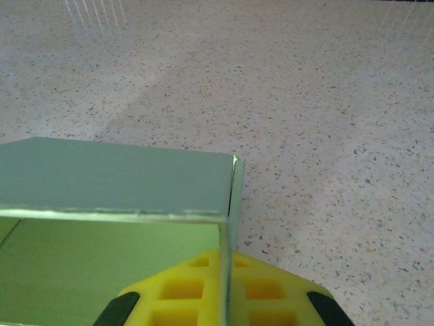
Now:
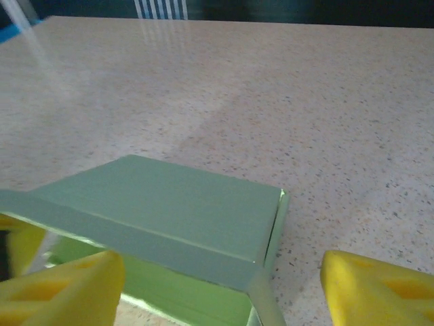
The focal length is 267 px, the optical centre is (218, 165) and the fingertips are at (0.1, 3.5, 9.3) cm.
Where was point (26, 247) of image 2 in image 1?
out of view
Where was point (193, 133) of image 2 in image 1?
[132, 111]
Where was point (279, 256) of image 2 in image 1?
[249, 244]
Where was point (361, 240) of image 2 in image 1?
[337, 214]
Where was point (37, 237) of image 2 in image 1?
out of view
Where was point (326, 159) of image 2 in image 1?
[288, 129]
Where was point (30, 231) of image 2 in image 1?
out of view
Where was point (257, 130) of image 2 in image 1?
[208, 103]
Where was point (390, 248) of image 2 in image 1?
[369, 219]
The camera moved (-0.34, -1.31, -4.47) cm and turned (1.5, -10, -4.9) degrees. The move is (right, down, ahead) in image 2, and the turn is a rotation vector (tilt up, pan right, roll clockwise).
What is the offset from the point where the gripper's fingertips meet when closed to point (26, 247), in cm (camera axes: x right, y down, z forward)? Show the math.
Same point in image 1: out of view, so can't triangulate
Depth by eye ≈ 14.8 cm
Right of the camera ≈ -10.8 cm
Down from the camera ≈ 4.6 cm
From the fingertips = (right, down, depth) - fingertips = (-10.8, 4.6, 14.8) - (0.1, 3.5, 9.3) = (-10.9, 1.1, 5.5) cm
Is that point where the fingertips would close? no
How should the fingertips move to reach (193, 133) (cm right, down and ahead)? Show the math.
Same point in image 1: (132, 111)
Lens distortion: small
Without the rotation = (132, 111) rotated by (-1.5, 10, 4.9) degrees = (186, 115)
Shift in y = 115 - 133 = -18 px
Pixels from centre = 115 - 165 = -50 px
Depth = (focal length · move down - pixels from centre · move ahead) / shift = (267 · (-1.31) - (-50) · (-4.47)) / (-18) = (-349.77 - 223.5) / (-18) = -573.27 / (-18) = 31.8 cm
Right of the camera = (x - centre x) · depth / focal length = (193 - 218) · 31.8 / 267 = -3.0 cm
Down from the camera = (y - centre y) · depth / focal length = (133 - 165) · 31.8 / 267 = -3.8 cm
From the fingertips = (right, down, depth) - fingertips = (-3.0, -3.8, 31.8) - (0.1, 3.5, 9.3) = (-3.1, -7.3, 22.5) cm
Is that point where the fingertips would close? no
